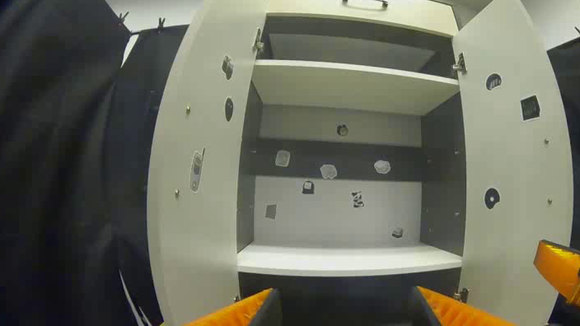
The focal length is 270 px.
The point at x=165, y=251 is how far from the camera in inches? Leave out the unit.
Answer: 8.9
At what distance from the camera does the point at x=401, y=161 appear in inches? Leave out the unit.
Answer: 30.0
What is the Euclidean distance between the point at x=424, y=75 and the point at x=555, y=154 in inches? Leave out the unit.
Answer: 14.8
